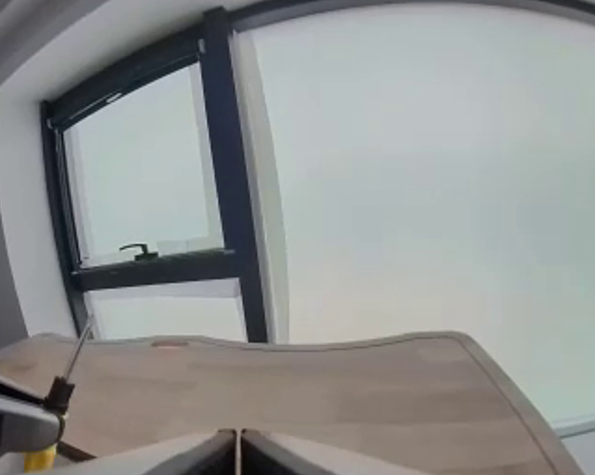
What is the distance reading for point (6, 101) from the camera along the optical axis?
812 mm

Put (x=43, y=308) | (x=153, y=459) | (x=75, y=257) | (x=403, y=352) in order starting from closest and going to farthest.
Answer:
(x=153, y=459) < (x=403, y=352) < (x=43, y=308) < (x=75, y=257)

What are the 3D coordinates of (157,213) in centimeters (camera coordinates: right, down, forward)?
(-55.2, -11.3, 104.7)

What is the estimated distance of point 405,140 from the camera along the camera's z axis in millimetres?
923

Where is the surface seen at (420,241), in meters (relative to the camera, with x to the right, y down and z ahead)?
(0.408, 0.004, 0.936)

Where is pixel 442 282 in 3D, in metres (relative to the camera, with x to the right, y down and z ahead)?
(0.498, 0.137, 0.933)

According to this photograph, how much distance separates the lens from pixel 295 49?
0.948 m

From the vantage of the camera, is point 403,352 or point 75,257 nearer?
point 403,352

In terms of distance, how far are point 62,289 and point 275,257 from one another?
1010mm

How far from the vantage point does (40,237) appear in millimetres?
933

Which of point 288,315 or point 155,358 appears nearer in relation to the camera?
point 155,358

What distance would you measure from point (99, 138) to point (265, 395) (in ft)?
4.144

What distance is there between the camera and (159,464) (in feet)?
0.190

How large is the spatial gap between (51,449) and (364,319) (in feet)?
3.199

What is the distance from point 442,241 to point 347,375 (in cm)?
66.4

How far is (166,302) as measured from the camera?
3.432 feet

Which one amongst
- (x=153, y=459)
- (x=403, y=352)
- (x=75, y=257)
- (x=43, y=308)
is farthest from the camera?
(x=75, y=257)

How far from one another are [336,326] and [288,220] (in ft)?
1.368

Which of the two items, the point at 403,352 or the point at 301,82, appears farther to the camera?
the point at 301,82

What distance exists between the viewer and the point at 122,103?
40.24 inches

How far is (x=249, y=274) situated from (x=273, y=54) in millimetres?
786

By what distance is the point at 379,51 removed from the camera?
912 mm

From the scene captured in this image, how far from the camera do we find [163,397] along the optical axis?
0.381m
